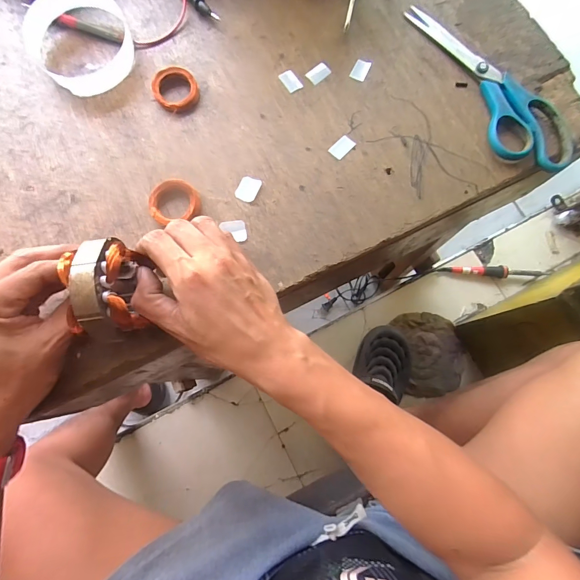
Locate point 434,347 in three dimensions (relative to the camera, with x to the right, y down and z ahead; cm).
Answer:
(32.6, 12.9, 79.0)

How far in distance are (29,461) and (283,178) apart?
1.549 ft

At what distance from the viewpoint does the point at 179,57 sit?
37.0cm

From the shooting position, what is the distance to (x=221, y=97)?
1.173 feet

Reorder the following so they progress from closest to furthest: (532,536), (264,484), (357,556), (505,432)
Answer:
(532,536)
(357,556)
(505,432)
(264,484)

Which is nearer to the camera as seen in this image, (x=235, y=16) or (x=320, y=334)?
(x=235, y=16)

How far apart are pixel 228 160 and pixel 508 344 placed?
0.570 meters

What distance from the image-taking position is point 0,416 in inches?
9.63

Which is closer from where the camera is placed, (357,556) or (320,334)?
(357,556)

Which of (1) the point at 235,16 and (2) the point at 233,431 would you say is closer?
(1) the point at 235,16

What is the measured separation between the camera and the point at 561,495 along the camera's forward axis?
33.8cm

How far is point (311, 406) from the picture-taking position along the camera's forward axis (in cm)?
25.9

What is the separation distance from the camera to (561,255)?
85.5 centimetres

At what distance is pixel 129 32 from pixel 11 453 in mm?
395

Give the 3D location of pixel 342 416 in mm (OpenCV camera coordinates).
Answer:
(39, 93, 260)

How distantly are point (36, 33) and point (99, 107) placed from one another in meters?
0.101

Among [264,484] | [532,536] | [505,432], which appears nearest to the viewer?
[532,536]

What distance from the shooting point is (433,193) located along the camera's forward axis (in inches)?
13.27

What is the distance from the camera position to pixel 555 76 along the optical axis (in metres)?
0.376

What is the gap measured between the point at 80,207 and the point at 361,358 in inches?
22.91

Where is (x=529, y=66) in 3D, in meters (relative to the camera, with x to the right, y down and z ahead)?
(0.259, -0.241, 0.373)

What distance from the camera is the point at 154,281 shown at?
0.273 m

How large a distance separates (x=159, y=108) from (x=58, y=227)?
153mm
